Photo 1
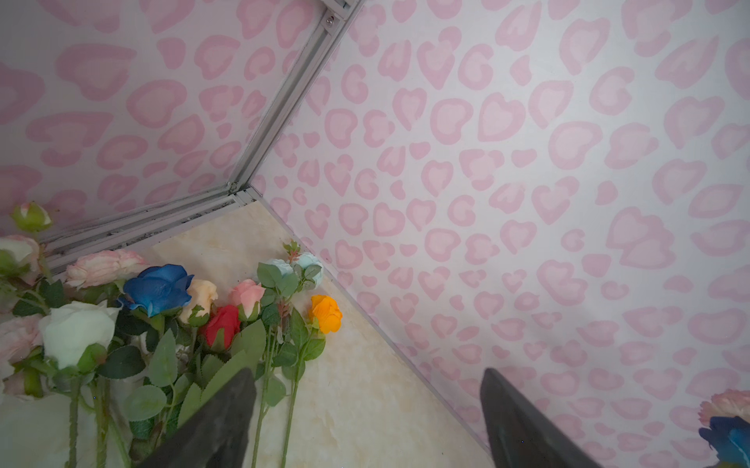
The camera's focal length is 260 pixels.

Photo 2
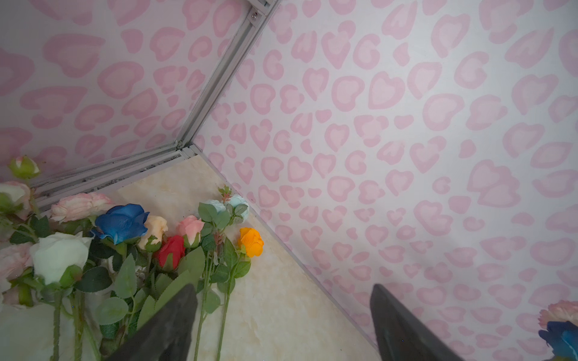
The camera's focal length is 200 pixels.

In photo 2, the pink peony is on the left.
